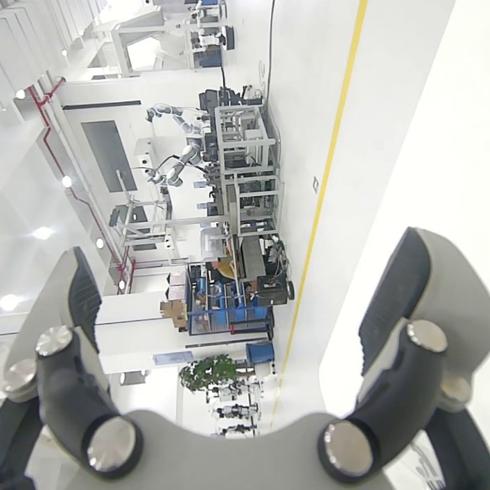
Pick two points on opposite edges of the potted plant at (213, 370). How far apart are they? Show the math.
True size ≈ 116.7 cm
Edges: (180, 381), (236, 363)
Size in pixels = √((236 − 180)² + (381 − 363)²) = 59 px
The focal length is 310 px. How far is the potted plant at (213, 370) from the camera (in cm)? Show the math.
Depth = focal length × true size ÷ size in pixels = 310 × 116.7 ÷ 59 = 613.2 cm
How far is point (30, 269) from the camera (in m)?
5.717
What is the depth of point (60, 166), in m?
6.768
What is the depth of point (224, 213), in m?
4.551
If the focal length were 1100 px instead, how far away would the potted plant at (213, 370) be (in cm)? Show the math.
Depth = focal length × true size ÷ size in pixels = 1100 × 116.7 ÷ 59 = 2175.8 cm
